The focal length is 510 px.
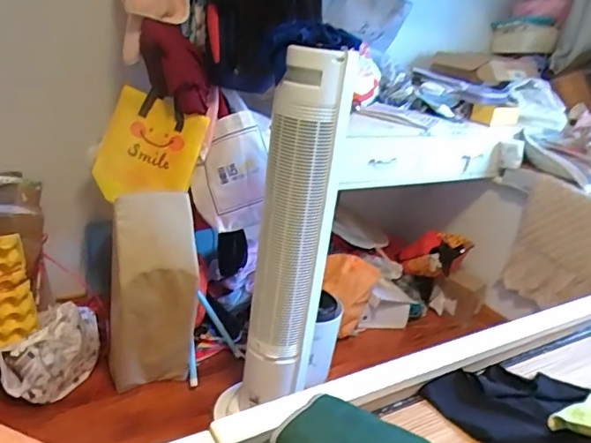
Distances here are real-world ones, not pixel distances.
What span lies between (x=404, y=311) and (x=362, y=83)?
0.790m

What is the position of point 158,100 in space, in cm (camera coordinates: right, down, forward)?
(-33.4, -29.6, 124.5)

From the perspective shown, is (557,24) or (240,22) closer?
(240,22)

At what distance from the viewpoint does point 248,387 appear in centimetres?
129.0

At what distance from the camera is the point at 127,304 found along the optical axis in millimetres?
1339

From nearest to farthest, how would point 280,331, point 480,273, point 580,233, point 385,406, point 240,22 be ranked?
point 385,406
point 240,22
point 280,331
point 580,233
point 480,273

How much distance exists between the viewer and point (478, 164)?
1668 millimetres

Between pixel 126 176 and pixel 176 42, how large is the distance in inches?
17.47

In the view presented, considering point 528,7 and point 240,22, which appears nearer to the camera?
point 240,22

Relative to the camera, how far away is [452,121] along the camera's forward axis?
5.381 feet

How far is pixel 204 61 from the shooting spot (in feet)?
3.940

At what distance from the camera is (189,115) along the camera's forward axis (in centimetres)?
129.9

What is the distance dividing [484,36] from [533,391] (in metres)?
1.345

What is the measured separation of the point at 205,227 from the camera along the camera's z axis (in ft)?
4.686

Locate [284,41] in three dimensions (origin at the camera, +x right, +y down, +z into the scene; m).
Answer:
(-0.021, -0.337, 0.955)

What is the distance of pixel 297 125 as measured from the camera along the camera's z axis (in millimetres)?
980

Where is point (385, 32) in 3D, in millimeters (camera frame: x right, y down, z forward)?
(277, -580, 1566)

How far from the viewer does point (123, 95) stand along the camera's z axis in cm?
124.3

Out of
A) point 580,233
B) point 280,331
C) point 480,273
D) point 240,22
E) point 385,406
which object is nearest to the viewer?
point 385,406

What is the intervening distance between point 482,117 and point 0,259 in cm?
148.1

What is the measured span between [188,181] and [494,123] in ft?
3.344

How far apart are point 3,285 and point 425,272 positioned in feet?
4.204

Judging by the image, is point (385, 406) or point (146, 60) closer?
point (385, 406)
